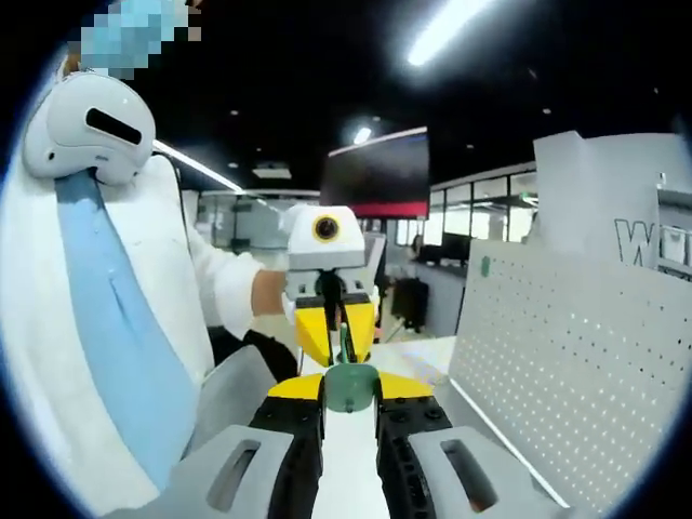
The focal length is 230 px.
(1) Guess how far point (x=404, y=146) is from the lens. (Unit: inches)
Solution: 29.2 in
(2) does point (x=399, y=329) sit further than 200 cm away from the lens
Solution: yes
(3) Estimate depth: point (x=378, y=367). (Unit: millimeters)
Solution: 596 mm
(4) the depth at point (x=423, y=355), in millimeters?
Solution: 656 mm
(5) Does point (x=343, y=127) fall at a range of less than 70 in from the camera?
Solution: no
